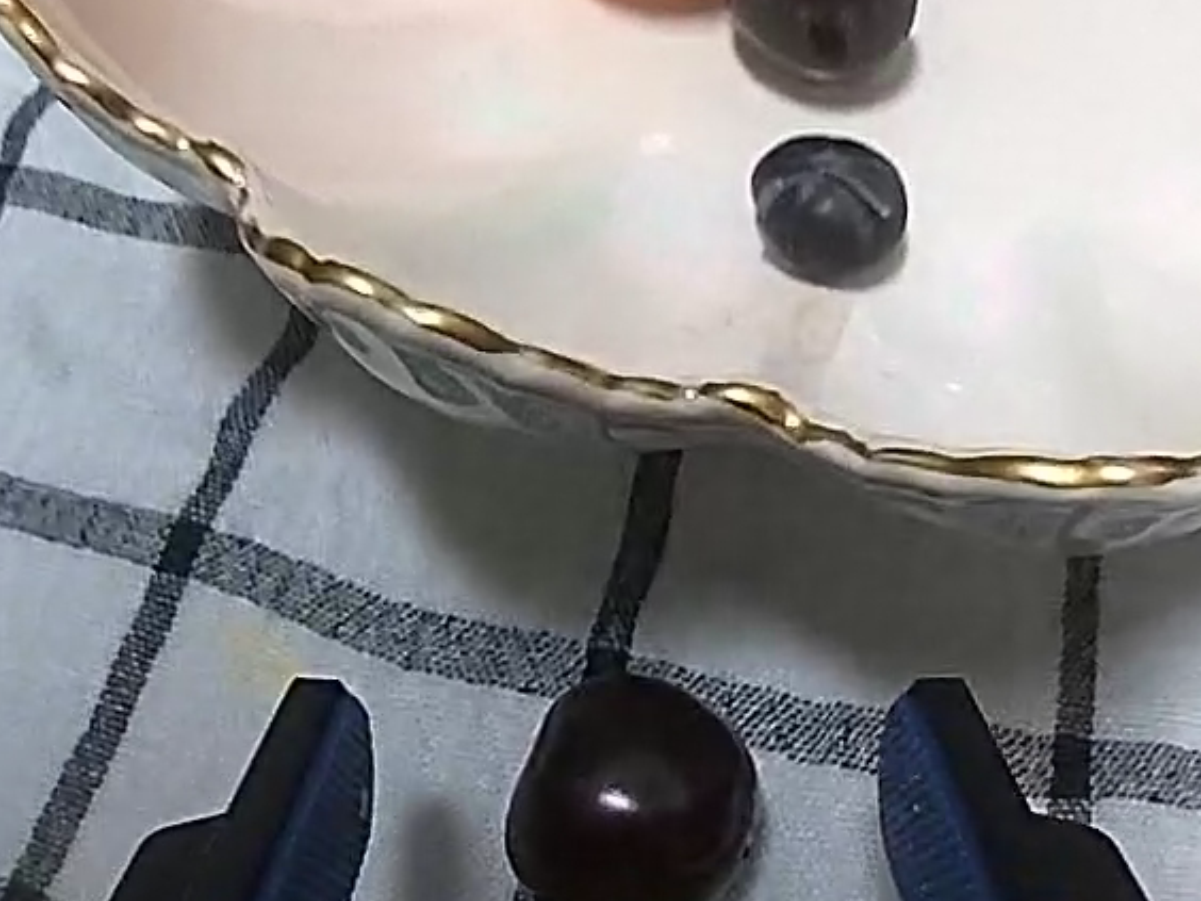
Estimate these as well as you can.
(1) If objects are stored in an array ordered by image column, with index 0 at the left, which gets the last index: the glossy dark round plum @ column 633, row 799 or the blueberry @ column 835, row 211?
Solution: the blueberry
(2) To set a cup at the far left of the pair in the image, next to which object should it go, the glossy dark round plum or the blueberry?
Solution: the glossy dark round plum
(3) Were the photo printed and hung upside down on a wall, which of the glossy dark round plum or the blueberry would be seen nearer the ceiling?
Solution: the glossy dark round plum
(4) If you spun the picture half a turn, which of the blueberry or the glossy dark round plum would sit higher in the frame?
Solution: the glossy dark round plum
